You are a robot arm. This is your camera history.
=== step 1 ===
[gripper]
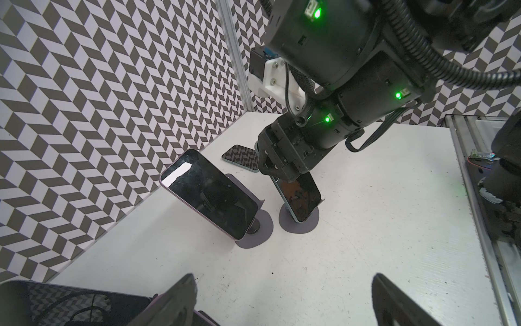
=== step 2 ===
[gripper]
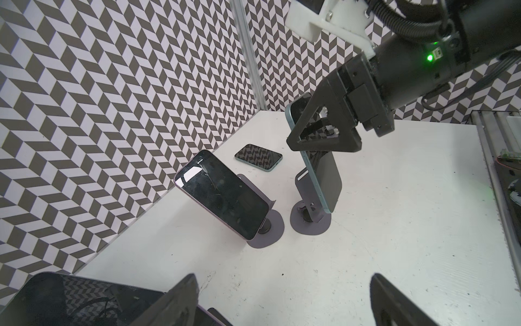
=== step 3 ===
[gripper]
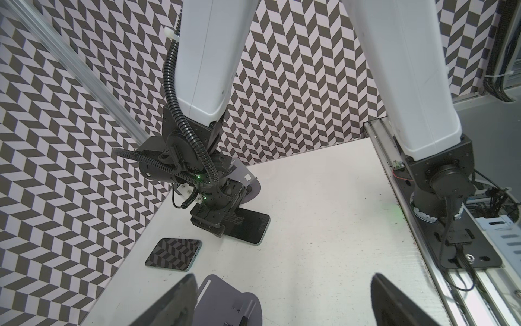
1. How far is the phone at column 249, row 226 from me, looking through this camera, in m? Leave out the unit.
0.424
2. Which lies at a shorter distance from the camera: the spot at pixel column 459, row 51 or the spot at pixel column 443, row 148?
spot at pixel column 443, row 148
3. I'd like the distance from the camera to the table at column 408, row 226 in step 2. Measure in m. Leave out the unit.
0.324
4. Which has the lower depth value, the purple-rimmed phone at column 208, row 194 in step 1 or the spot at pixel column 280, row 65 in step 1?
spot at pixel column 280, row 65 in step 1
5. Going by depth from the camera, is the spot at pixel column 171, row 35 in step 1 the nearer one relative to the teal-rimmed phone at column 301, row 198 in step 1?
no
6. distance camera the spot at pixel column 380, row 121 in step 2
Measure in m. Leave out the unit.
0.156
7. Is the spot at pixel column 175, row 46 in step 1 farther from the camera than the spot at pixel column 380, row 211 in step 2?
yes
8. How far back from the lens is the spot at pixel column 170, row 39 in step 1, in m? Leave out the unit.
0.494
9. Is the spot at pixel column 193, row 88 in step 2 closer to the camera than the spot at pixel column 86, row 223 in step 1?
no
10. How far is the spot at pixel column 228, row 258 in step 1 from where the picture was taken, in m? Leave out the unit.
0.337
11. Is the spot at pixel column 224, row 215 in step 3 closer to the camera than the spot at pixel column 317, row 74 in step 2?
yes
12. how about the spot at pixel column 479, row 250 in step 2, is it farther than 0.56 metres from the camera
no
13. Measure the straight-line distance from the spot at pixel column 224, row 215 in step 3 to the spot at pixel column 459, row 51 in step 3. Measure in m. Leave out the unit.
0.631
